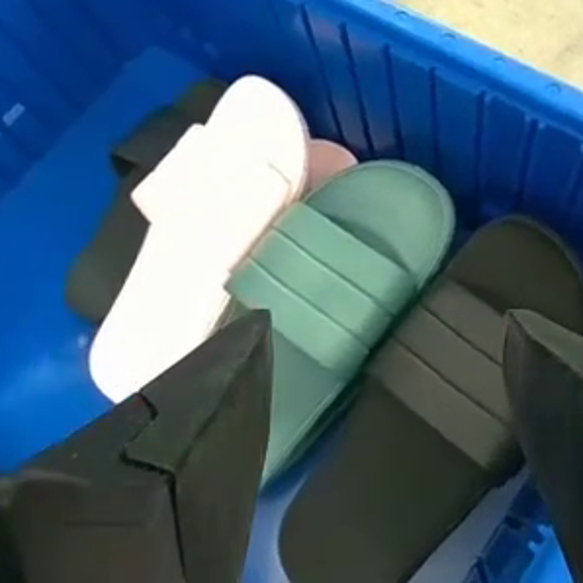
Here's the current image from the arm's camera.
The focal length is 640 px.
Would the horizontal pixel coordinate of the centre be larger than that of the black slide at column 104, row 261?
yes
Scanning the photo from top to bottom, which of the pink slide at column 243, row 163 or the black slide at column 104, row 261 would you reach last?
the black slide
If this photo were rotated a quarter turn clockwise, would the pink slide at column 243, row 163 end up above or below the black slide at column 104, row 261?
below
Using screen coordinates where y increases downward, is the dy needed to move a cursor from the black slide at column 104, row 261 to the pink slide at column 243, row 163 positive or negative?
negative
